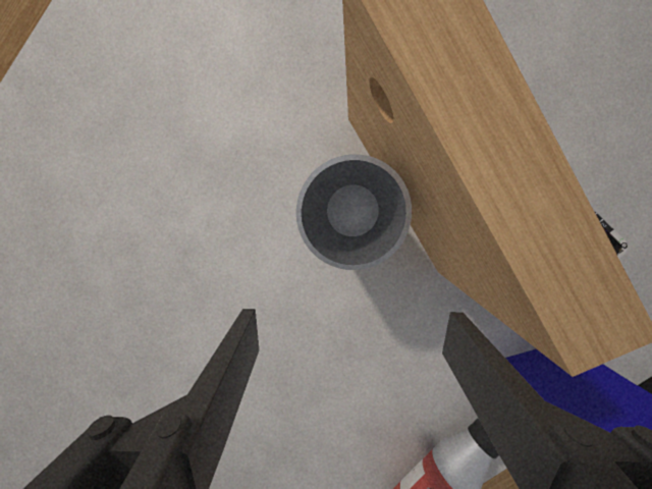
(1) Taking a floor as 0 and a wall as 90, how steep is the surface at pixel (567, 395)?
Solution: 90°
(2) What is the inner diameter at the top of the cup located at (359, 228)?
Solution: 6.4 centimetres
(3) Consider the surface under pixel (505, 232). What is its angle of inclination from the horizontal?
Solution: 0°
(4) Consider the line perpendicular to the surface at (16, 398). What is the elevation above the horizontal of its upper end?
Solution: 90°
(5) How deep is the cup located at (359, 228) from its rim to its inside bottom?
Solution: 9.8 centimetres
